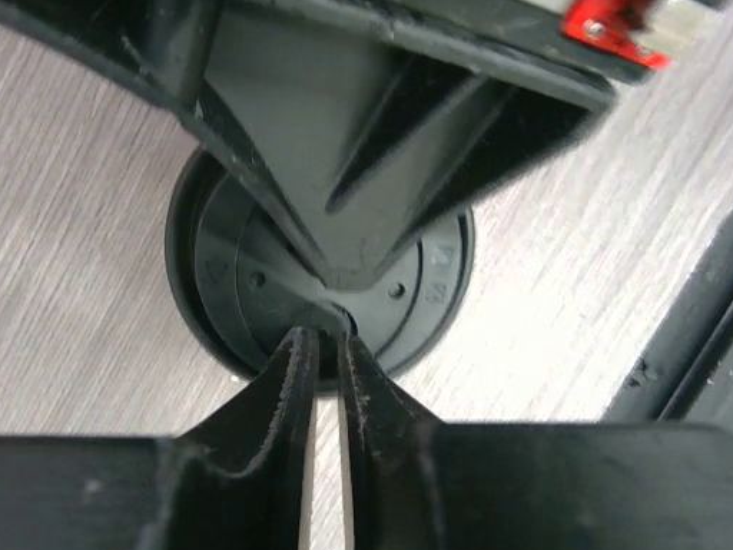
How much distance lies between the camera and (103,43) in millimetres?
64

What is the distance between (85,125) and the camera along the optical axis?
0.227 metres

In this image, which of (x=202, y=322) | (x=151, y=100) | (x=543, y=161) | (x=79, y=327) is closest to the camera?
(x=151, y=100)

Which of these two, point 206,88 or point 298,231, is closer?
point 206,88

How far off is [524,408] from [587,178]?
116 millimetres

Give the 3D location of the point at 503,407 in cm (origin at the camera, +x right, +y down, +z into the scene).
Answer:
(6.7, 6.5, 28.1)

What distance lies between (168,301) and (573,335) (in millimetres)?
194

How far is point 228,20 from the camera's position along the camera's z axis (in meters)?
0.075

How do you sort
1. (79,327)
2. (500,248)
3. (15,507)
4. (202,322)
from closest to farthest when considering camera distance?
(15,507), (202,322), (79,327), (500,248)

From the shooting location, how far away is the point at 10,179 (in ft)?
0.737

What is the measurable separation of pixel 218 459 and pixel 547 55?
6.5 cm

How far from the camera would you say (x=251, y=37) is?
0.078 metres

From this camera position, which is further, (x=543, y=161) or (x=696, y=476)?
(x=543, y=161)

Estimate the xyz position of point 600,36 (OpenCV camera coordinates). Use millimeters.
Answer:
(29, -29, 70)

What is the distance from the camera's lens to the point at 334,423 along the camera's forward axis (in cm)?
26.6

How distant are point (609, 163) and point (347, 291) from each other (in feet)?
0.620

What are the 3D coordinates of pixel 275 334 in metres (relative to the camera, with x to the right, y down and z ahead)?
(-0.024, 0.016, 0.150)

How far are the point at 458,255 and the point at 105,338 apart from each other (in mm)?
165

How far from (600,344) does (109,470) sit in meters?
0.287

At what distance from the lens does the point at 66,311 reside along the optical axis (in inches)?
9.30

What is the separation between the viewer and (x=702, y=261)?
0.961 ft

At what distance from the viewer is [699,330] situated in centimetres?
30.7

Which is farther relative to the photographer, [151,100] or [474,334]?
[474,334]
